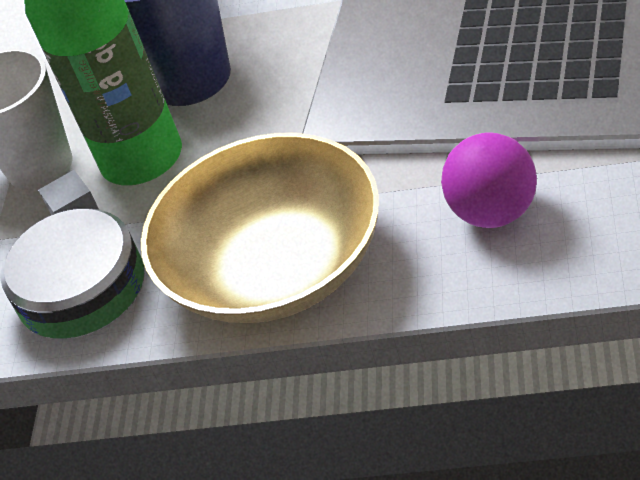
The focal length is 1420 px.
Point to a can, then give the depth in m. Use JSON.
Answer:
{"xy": [73, 273], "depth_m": 0.865}

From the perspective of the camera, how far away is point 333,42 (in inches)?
39.22

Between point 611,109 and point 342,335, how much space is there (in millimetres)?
225

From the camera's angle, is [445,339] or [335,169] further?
[335,169]

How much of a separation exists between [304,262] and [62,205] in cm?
16.9

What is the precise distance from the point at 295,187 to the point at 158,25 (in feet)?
0.483

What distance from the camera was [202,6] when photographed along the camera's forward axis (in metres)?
0.951

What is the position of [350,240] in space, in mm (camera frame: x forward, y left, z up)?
(864, -19, 0)

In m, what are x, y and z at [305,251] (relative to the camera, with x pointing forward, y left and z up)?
(0.876, 0.009, -0.007)

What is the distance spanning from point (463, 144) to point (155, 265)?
197mm

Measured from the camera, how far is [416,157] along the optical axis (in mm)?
916

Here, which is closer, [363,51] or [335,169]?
[335,169]

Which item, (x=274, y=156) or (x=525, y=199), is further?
(x=274, y=156)

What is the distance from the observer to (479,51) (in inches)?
37.56

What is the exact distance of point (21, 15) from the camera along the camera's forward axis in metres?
1.129

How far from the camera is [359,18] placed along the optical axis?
1.008 metres

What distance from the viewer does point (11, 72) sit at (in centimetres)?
97.1

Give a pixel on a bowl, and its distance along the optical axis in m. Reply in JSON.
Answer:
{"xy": [261, 227], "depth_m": 0.899}

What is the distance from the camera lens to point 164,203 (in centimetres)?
88.3
